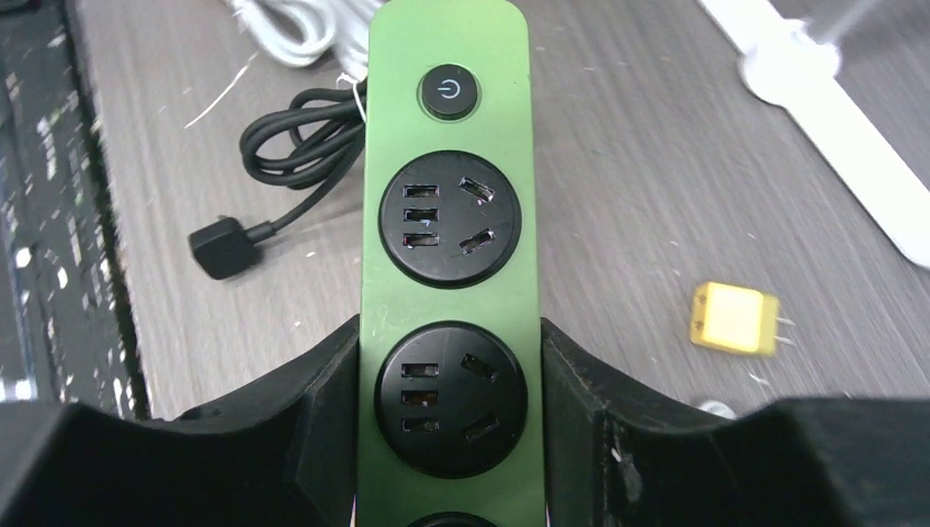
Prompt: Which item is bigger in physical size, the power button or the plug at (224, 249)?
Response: the plug

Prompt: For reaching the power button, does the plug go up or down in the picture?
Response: up

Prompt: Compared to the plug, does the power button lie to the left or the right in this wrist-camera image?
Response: right

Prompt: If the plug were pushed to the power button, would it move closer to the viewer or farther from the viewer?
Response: closer

